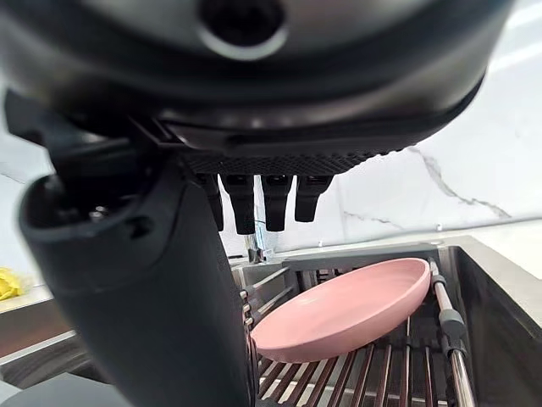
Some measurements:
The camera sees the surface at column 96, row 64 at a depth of 4.5 centimetres.
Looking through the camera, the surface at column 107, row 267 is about 4.9 centimetres away.
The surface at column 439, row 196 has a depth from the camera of 44.0 centimetres.
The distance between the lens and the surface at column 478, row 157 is 40.7 centimetres.
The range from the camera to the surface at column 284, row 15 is 3.9 centimetres.
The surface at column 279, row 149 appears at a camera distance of 6.3 centimetres.
